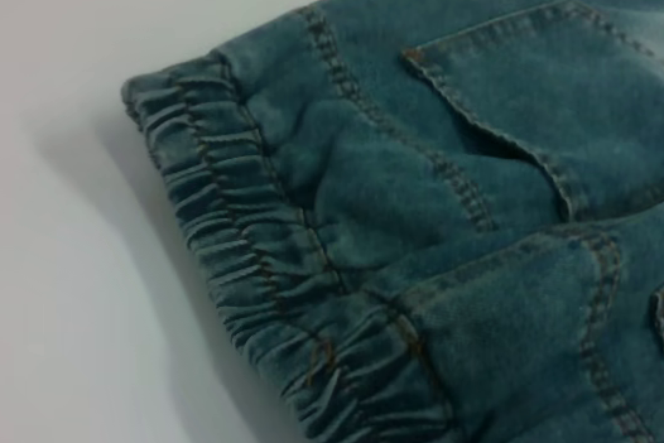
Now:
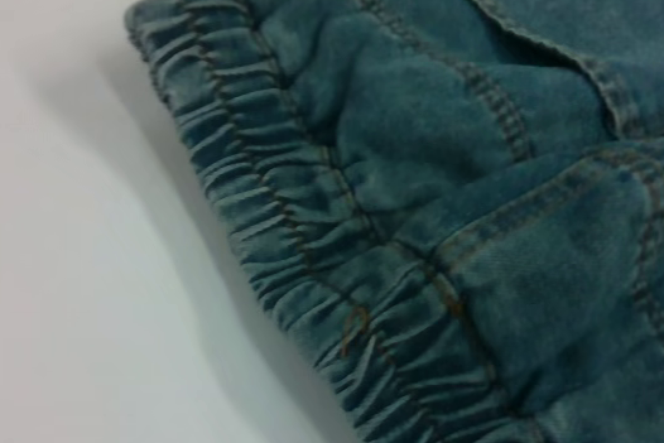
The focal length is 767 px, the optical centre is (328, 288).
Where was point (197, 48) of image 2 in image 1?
[186, 116]
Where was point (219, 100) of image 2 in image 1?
[204, 162]
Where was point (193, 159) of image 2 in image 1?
[178, 213]
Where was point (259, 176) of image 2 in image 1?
[238, 230]
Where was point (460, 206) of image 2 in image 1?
[423, 263]
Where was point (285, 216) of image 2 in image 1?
[261, 266]
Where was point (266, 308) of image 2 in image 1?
[238, 345]
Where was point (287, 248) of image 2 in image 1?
[261, 294]
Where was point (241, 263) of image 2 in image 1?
[217, 306]
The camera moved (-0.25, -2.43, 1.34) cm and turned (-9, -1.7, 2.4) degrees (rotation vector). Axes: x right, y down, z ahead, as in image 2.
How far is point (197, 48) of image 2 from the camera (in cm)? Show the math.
Same point in image 1: (186, 116)
Lens distortion: small
With the camera's turn undone = (186, 116) rotated by (9, 1.7, -2.4) degrees = (193, -9)
Disparity in y = -9 - 48 = -57 px
Pixels from centre = -9 - 288 = -297 px
Depth = (focal length * move down - pixels from centre * move ahead) / disparity = (767 * (-2.43) - (-297) * 1.34) / (-57) = (-1863.81 - (-397.98)) / (-57) = -1465.83 / (-57) = 25.7 cm
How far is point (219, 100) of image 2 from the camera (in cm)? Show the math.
Same point in image 1: (204, 162)
Lens distortion: small
With the camera's turn undone = (204, 162) rotated by (9, 1.7, -2.4) degrees = (215, 40)
Disparity in y = 40 - 100 = -60 px
Pixels from centre = 40 - 288 = -248 px
Depth = (focal length * move down - pixels from centre * move ahead) / disparity = (767 * (-2.43) - (-248) * 1.34) / (-60) = (-1863.81 - (-332.32)) / (-60) = -1531.49 / (-60) = 25.5 cm
